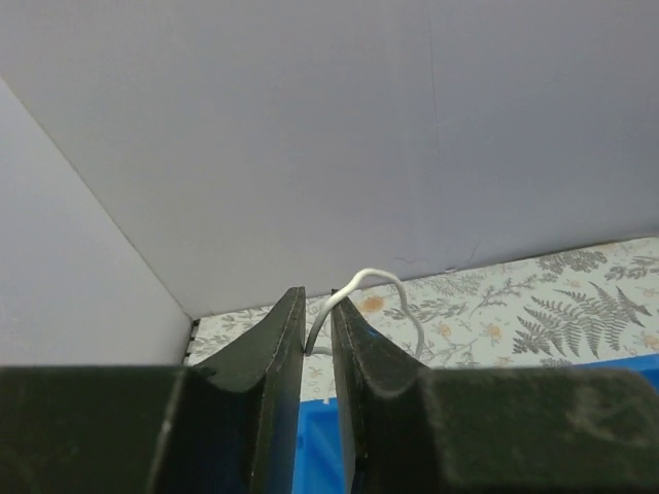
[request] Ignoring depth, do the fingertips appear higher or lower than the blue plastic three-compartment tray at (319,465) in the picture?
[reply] higher
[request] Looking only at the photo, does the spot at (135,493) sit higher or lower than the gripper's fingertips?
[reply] lower
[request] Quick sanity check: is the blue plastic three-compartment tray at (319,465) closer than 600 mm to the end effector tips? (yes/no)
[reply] yes
